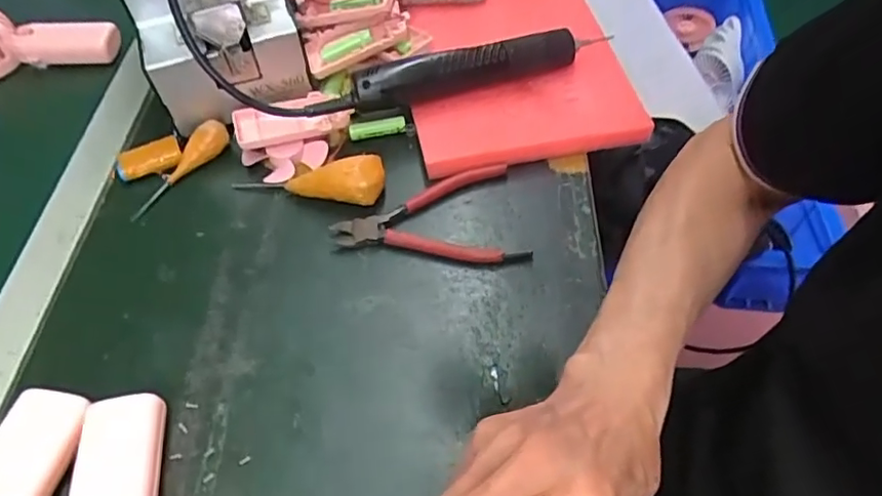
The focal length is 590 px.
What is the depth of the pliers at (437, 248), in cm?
46.8
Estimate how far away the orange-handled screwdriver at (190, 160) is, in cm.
50.6
